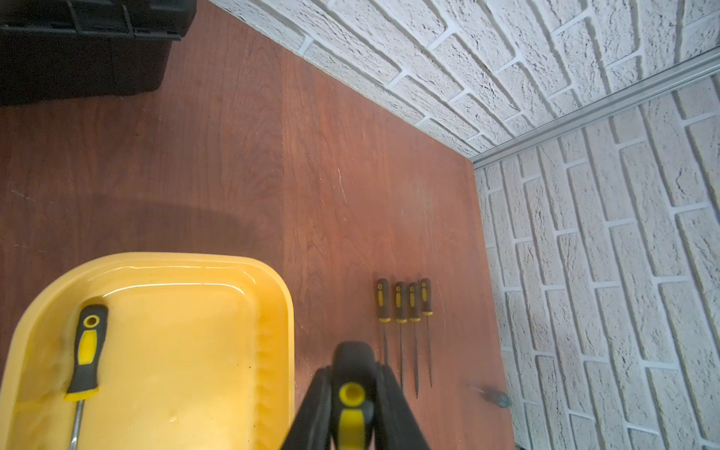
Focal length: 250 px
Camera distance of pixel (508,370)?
The camera is 69.0 cm from pixel (508,370).
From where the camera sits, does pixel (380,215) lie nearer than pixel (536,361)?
yes
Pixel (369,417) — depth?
The depth is 7.4 cm.
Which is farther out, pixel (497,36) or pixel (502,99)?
My answer is pixel (502,99).
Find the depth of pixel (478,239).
Maybe 69.1 cm.
